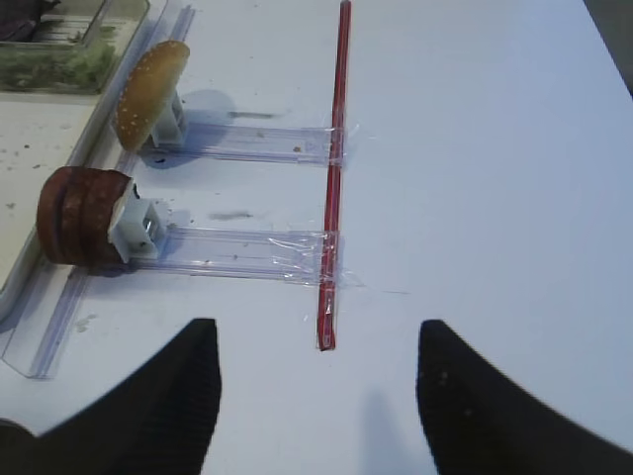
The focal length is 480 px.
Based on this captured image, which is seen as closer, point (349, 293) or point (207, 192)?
point (349, 293)

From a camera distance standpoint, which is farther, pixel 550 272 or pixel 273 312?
pixel 550 272

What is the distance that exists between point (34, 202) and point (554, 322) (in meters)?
0.37

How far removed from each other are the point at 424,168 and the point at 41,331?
0.969 feet

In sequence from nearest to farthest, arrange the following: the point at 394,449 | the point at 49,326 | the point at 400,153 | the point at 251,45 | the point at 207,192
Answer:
the point at 394,449
the point at 49,326
the point at 207,192
the point at 400,153
the point at 251,45

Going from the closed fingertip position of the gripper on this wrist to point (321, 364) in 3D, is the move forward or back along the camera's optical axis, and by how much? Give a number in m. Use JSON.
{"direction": "forward", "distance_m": 0.174}

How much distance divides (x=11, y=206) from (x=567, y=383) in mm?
394

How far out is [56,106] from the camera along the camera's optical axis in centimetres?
42.4

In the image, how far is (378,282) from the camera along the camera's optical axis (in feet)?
1.08

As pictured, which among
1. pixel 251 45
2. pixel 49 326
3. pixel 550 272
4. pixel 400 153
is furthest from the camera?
pixel 251 45

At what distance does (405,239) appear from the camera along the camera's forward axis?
34.9cm

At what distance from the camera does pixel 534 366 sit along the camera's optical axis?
29.5 centimetres

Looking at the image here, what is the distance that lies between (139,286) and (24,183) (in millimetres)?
136

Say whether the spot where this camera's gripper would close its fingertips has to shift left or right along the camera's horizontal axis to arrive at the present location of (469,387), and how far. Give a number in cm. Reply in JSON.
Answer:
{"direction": "right", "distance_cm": 2.6}

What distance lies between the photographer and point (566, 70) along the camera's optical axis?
1.546 feet

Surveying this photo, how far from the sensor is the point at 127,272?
12.99 inches

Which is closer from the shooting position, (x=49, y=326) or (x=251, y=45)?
(x=49, y=326)

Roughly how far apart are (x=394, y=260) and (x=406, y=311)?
39 mm

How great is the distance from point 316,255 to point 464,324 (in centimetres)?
10.7

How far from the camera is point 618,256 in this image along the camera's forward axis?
0.34m

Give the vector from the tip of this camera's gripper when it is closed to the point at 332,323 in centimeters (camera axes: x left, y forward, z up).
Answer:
(-0.9, 19.1, -3.1)

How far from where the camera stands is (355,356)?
11.69 inches

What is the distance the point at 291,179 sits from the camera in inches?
15.06

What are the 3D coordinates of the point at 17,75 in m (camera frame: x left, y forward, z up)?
(0.263, 0.424, 0.128)

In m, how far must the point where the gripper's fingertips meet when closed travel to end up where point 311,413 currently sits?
0.17

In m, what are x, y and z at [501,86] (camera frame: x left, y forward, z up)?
(-0.171, 0.455, 0.127)

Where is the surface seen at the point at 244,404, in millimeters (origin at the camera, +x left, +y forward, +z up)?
(15, 99, -37)
